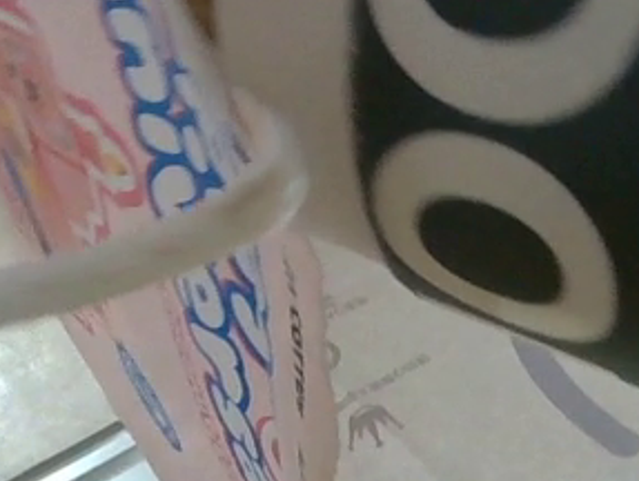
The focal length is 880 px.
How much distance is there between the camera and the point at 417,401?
476 millimetres

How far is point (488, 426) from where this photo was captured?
0.506 m

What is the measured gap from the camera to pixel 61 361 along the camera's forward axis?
0.382m

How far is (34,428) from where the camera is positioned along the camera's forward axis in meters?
0.387

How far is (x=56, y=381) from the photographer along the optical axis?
384 mm
